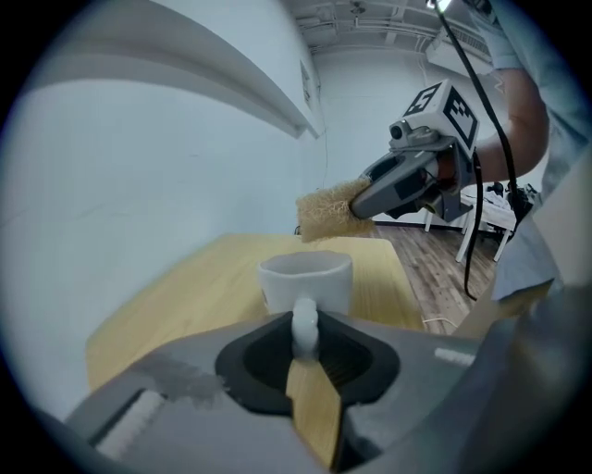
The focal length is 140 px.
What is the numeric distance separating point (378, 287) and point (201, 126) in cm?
73.6

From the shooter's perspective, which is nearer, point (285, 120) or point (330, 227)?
point (330, 227)

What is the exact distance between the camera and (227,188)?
0.57 meters

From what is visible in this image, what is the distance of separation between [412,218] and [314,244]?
98.16 inches

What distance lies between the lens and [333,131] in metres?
1.78

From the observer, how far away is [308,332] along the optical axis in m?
0.08

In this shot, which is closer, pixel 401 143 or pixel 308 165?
pixel 401 143

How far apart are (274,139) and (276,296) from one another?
1127mm

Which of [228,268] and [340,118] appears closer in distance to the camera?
[228,268]

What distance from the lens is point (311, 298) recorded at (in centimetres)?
11.5

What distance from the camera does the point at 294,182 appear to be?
138.0 centimetres

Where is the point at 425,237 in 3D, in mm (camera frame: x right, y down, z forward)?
(1868, -17, 1660)

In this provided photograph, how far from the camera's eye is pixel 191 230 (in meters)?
0.42

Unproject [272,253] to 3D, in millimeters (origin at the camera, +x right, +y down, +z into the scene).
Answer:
(-71, 39, 368)

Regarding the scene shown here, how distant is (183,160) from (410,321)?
2.272 feet

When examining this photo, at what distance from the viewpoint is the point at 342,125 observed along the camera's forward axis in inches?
67.08

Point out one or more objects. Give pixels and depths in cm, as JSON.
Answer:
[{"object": "cup", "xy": [309, 283], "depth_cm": 11.5}]

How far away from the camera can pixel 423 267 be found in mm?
1134
